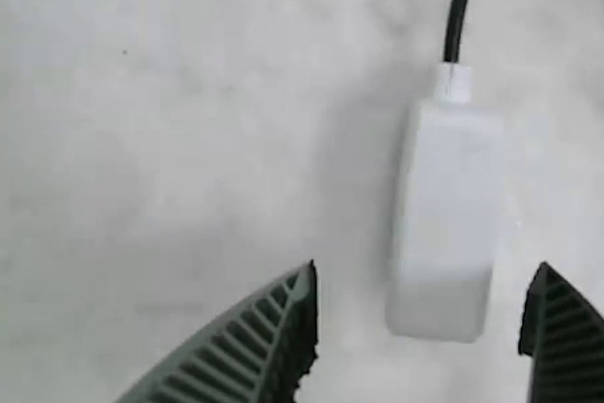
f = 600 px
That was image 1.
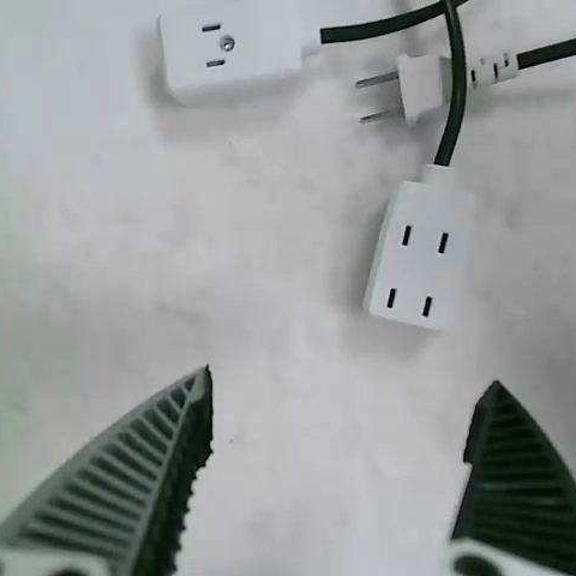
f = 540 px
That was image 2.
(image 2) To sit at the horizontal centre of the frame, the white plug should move left.
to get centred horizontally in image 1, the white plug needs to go left.
